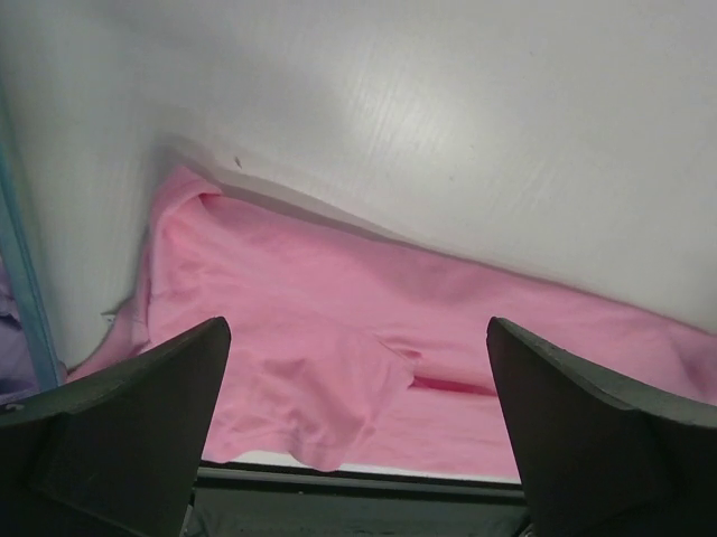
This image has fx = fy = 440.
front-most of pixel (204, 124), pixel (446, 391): Pixel (204, 124)
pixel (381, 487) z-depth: 47.1 cm
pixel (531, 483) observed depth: 11.1 cm
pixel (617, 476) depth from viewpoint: 7.3 cm
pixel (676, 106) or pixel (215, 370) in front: Pixel (215, 370)
